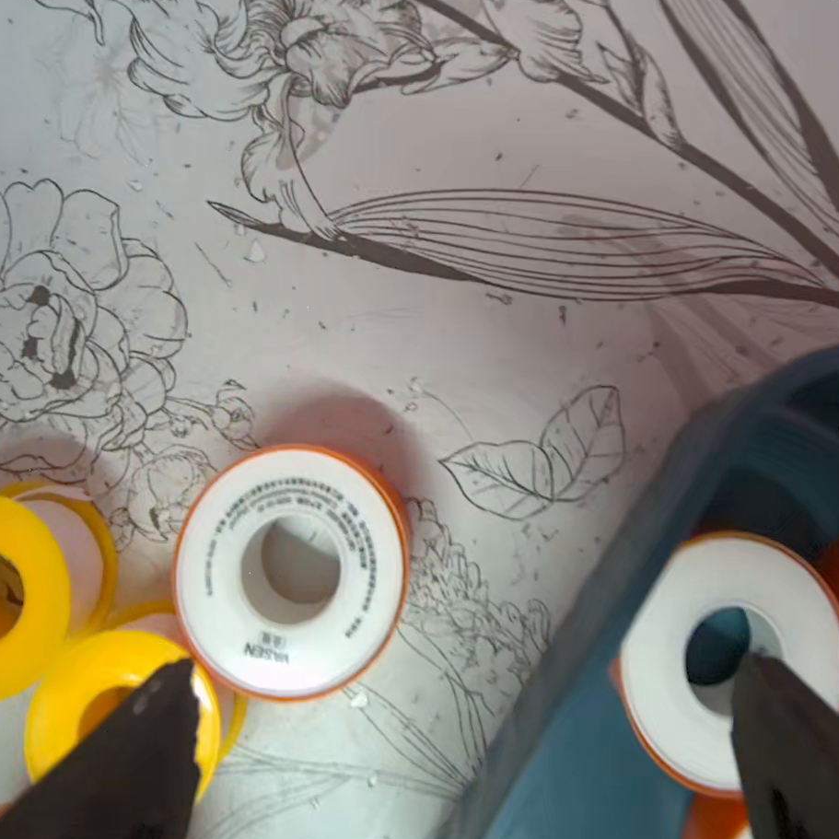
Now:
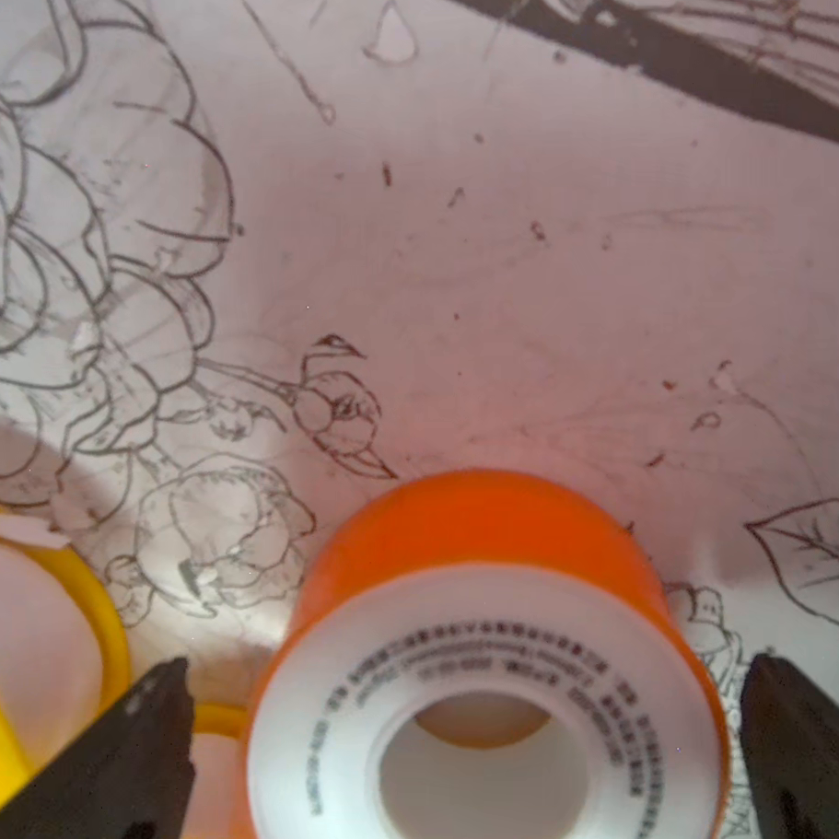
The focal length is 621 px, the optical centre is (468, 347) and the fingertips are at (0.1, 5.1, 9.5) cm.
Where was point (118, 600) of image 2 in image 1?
[115, 535]
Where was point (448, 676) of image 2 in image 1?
[271, 508]
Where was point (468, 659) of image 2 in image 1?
[280, 499]
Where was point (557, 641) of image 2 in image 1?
[319, 485]
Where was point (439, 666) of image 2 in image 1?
[267, 504]
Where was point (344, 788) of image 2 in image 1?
[224, 580]
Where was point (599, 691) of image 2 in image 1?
[340, 510]
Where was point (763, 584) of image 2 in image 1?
[454, 494]
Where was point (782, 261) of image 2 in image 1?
[432, 329]
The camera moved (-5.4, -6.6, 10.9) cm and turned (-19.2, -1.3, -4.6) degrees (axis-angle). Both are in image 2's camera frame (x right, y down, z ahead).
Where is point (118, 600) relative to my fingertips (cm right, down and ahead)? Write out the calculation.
Match in image 1: (115, 535)
Lens distortion: small
Corrected for the turn = (115, 535) rotated by (19.2, 1.3, 4.6) degrees = (140, 294)
Parallax in y = 294 - 600 = -306 px
Pixels from centre = 294 - 347 = -53 px
Depth = (focal length * move down - pixels from centre * move ahead) / parallax = (621 * (-6.6) - (-53) * 10.9) / (-306) = (-4098.6 - (-577.7)) / (-306) = -3520.9 / (-306) = 11.5 cm
Right of the camera ~ -6.5 cm
Down from the camera ~ 4.4 cm
From the fingertips = (right, down, depth) - fingertips = (-6.5, 4.4, 11.5) - (0.1, 5.1, 9.5) = (-6.6, -0.7, 2.0) cm
Between the fingers? no
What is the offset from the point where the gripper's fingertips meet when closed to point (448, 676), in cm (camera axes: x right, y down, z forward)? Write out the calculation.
Match in image 1: (271, 508)
Lens distortion: small
Corrected for the turn = (271, 508) rotated by (19.2, 1.3, 4.6) degrees = (288, 281)
Parallax in y = 281 - 676 = -395 px
Pixels from centre = 281 - 347 = -66 px
Depth = (focal length * move down - pixels from centre * move ahead) / parallax = (621 * (-6.6) - (-66) * 10.9) / (-395) = (-4098.6 - (-719.4)) / (-395) = -3379.2 / (-395) = 8.6 cm
Right of the camera ~ -0.3 cm
Down from the camera ~ 4.2 cm
From the fingertips = (right, down, depth) - fingertips = (-0.3, 4.2, 8.6) - (0.1, 5.1, 9.5) = (-0.4, -0.9, -0.9) cm
Between the fingers? maybe
